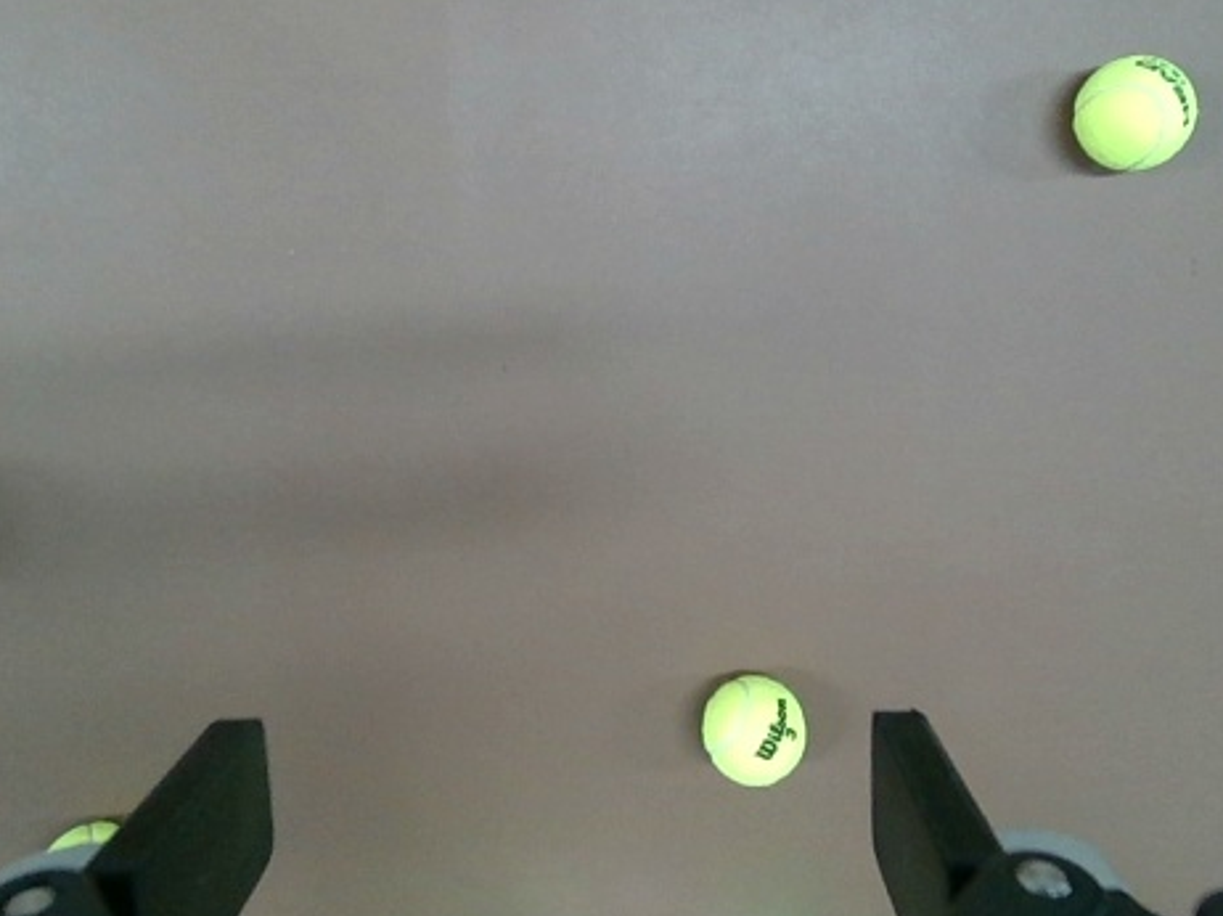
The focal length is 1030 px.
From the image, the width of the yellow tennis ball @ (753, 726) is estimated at 0.064 m.
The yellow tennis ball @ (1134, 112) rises 0.055 m from the floor.
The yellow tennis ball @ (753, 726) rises 0.062 m from the floor.
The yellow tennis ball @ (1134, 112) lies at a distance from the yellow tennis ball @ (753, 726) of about 0.435 m.
